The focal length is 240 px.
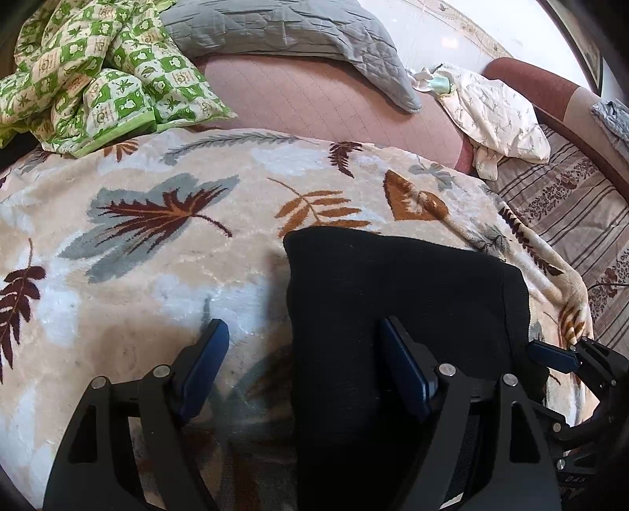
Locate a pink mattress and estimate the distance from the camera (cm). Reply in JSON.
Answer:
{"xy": [322, 98], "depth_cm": 40.4}

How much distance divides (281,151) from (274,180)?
0.089m

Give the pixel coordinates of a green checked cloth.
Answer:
(98, 79)

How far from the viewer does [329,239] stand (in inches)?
5.51

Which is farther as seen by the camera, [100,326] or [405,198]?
[405,198]

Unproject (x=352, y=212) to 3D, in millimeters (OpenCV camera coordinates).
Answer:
(51, -46, 242)

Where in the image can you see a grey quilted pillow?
[283,31]

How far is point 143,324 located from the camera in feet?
0.345

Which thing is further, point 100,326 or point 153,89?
point 153,89

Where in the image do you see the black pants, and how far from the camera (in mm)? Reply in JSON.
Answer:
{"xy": [397, 298], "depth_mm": 119}

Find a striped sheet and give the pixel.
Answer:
[569, 204]

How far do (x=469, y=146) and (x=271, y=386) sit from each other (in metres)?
0.712

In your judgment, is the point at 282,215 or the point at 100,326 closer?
the point at 100,326

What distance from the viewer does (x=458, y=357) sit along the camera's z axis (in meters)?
0.100

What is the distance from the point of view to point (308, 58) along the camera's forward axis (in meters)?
0.357

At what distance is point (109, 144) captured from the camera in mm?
237

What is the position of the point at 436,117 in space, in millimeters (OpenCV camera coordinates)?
(326, -339, 449)

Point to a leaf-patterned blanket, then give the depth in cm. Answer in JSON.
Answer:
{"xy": [157, 244], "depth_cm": 15.0}

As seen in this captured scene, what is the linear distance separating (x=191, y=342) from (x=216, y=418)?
39mm

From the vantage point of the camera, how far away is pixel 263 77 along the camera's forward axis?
1.204ft

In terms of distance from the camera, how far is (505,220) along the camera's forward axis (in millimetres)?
361

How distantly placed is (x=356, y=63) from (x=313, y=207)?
0.352m

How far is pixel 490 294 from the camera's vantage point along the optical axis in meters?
0.128
